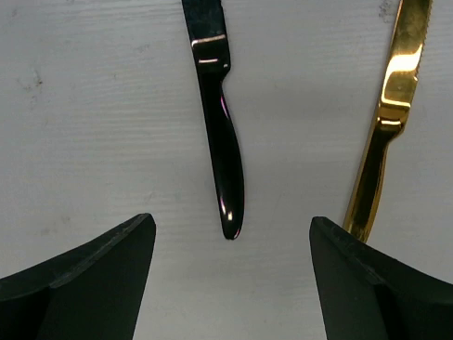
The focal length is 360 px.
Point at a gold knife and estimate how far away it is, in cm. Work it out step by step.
Position in the image: (400, 82)
Edge pixels: (380, 92), (411, 100)
Apparent span = √((411 − 380)² + (100 − 92)²) = 32 px
Real span ≈ 1.9 cm
Distance = focal length × real span / apparent span = 360 × 1.9 / 32 = 21.4 cm
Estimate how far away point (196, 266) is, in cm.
23.7
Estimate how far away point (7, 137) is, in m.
0.203
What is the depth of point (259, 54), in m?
0.195
